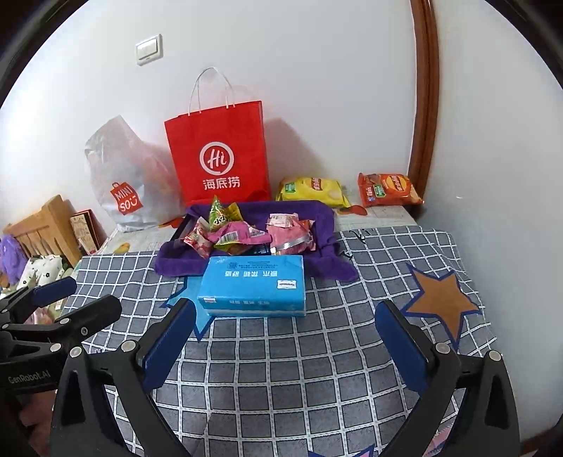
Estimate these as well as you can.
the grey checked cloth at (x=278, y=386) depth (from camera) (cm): 22.9
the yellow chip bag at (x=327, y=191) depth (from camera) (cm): 55.6
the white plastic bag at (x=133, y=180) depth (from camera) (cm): 42.3
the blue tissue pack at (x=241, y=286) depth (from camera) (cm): 29.8
